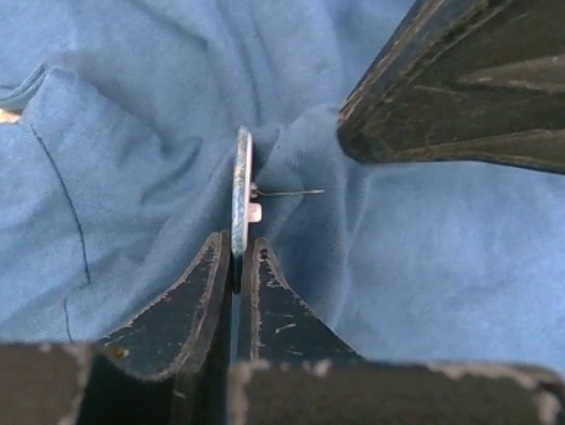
### Give the depth of pixel (178, 286) relative to the camera. (in cm)
Approximately 10.8 centimeters.

### Which is nearer to us in this shot, pixel (375, 130) or the clothing located at (165, 3)?
Pixel (375, 130) is closer.

### How do pixel (97, 335) and the brooch located at (243, 177) compare, which is closer to the camera?
The brooch located at (243, 177) is nearer the lens.

### How far away does pixel (250, 34) sit from the point where this was shot in cm?
Somewhere near 18.6 centimeters.

### Order pixel (206, 311) and pixel (256, 259) by distance to the camera: which is closest?
Pixel (206, 311) is nearer.

### I need the actual distance from the brooch located at (243, 177) to pixel (206, 311), not the on-screen one. (in cm)
Around 4.7 centimeters, point to point.

